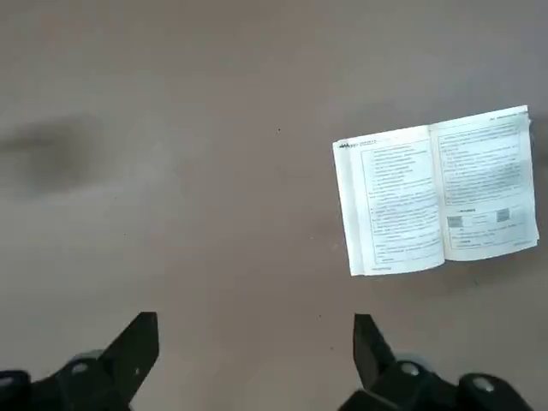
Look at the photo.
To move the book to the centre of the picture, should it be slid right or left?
Left.
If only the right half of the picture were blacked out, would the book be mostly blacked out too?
Yes.
